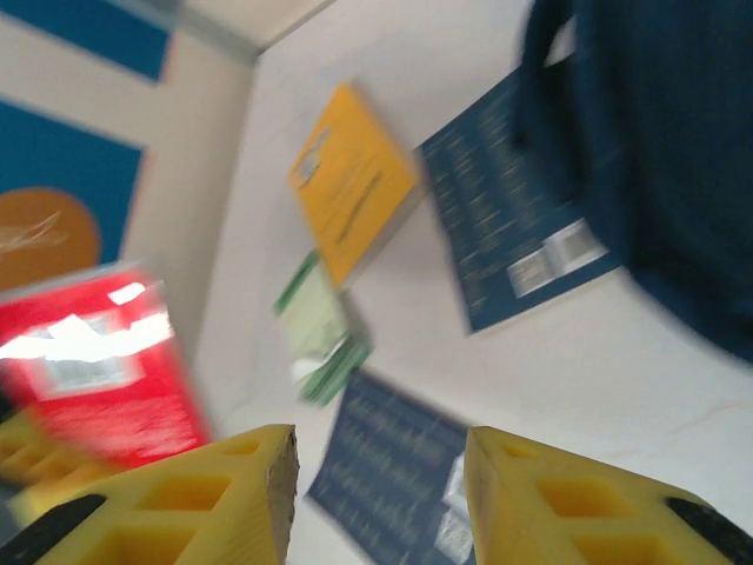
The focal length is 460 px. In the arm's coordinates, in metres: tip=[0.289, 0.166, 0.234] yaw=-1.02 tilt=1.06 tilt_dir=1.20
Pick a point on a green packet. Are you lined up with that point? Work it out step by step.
Green packet: pixel (325, 341)
Spot straight below the gripper: (690, 437)
Error right in the picture ≈ -0.290 m
Error up in the picture ≈ 0.083 m
Picture right, in the arm's axes = (cos(yaw), sin(yaw)) = (cos(-1.02), sin(-1.02)) = (0.523, -0.852)
Picture up, in the arm's axes = (-sin(yaw), cos(yaw)) = (0.852, 0.523)
Move = error right * picture right + error up * picture up = -0.290 * (0.523, -0.852) + 0.083 * (0.852, 0.523) = (-0.081, 0.290) m
Goal = tip + move = (0.289, 0.166) + (-0.081, 0.290) = (0.208, 0.456) m
Length of the move = sqrt((-0.081)^2 + 0.290^2) = 0.301 m
Lined up (within 0.02 m)? 0.301 >= 0.02, so no
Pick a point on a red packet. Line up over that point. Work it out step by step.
Red packet: pixel (90, 356)
Spot straight below the gripper: (690, 437)
Error right in the picture ≈ -0.115 m
Error up in the picture ≈ 0.026 m
Picture right, in the arm's axes = (cos(yaw), sin(yaw)) = (cos(-1.02), sin(-1.02)) = (0.523, -0.852)
Picture up, in the arm's axes = (-sin(yaw), cos(yaw)) = (0.852, 0.523)
Move = error right * picture right + error up * picture up = -0.115 * (0.523, -0.852) + 0.026 * (0.852, 0.523) = (-0.038, 0.112) m
Goal = tip + move = (0.289, 0.166) + (-0.038, 0.112) = (0.251, 0.278) m
Length of the move = sqrt((-0.038)^2 + 0.112^2) = 0.118 m
Lined up to begin with (within 0.02 m)? 0.118 >= 0.02, so no
